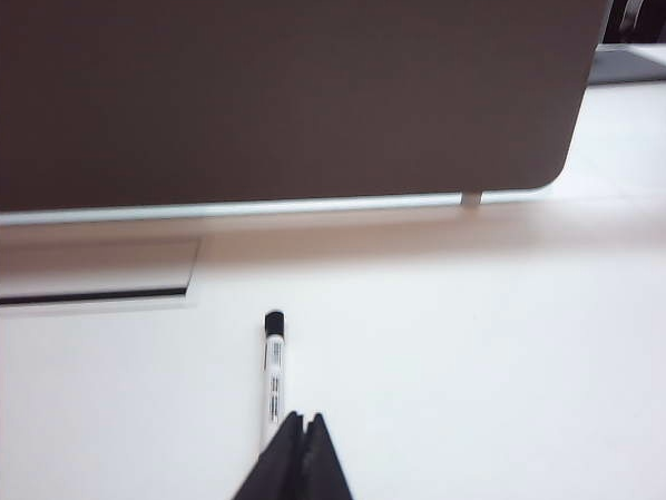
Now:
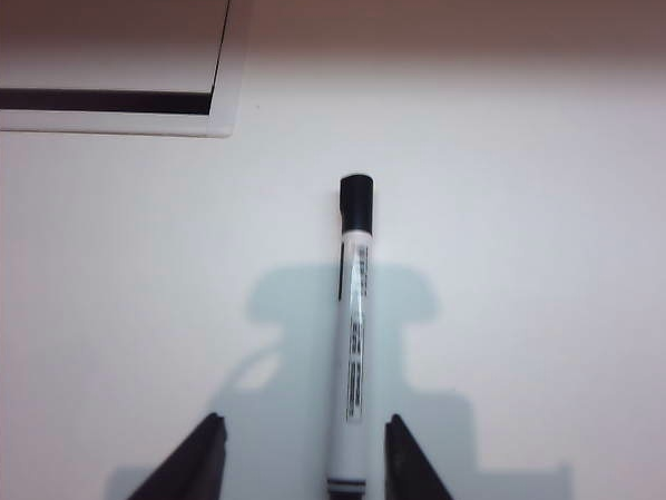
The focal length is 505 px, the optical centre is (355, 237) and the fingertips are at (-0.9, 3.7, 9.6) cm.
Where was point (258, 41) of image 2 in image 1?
[217, 261]
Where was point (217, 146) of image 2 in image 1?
[190, 310]
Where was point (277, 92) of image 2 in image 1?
[228, 283]
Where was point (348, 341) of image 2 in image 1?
[270, 386]
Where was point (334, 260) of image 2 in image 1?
[260, 354]
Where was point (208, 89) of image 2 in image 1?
[185, 285]
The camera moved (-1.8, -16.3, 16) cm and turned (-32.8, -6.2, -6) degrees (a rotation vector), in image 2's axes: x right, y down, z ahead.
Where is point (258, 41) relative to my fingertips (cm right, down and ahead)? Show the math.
Match in image 1: (217, 261)
Lens distortion: small
Corrected for the turn = (217, 261) rotated by (32.8, 6.2, 6) degrees = (273, -67)
Shift in y = -67 - 41 = -108 px
Pixels from centre = -67 - 237 = -304 px
Depth = (focal length * move down - pixels from centre * move ahead) / shift = (505 * (-16.3) - (-304) * 16) / (-108) = (-8231.5 - (-4864)) / (-108) = -3367.5 / (-108) = 31.2 cm
Right of the camera = (x - centre x) * depth / focal length = (258 - 355) * 31.2 / 505 = -6.0 cm
Down from the camera = (y - centre y) * depth / focal length = (41 - 237) * 31.2 / 505 = -12.1 cm
From the fingertips = (right, down, depth) - fingertips = (-6.0, -12.1, 31.2) - (-0.9, 3.7, 9.6) = (-5.1, -15.8, 21.6) cm
Would closing now pinch that exact spot? no
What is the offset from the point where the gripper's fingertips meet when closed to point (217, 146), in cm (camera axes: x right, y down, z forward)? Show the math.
Match in image 1: (190, 310)
Lens distortion: small
Corrected for the turn = (190, 310) rotated by (32.8, 6.2, 6) degrees = (246, -8)
Shift in y = -8 - 146 = -154 px
Pixels from centre = -8 - 237 = -245 px
Depth = (focal length * move down - pixels from centre * move ahead) / shift = (505 * (-16.3) - (-245) * 16) / (-154) = (-8231.5 - (-3920)) / (-154) = -4311.5 / (-154) = 28.0 cm
Right of the camera = (x - centre x) * depth / focal length = (217 - 355) * 28.0 / 505 = -7.7 cm
Down from the camera = (y - centre y) * depth / focal length = (146 - 237) * 28.0 / 505 = -5.0 cm
From the fingertips = (right, down, depth) - fingertips = (-7.7, -5.0, 28.0) - (-0.9, 3.7, 9.6) = (-6.8, -8.7, 18.4) cm
Would closing now pinch that exact spot? no
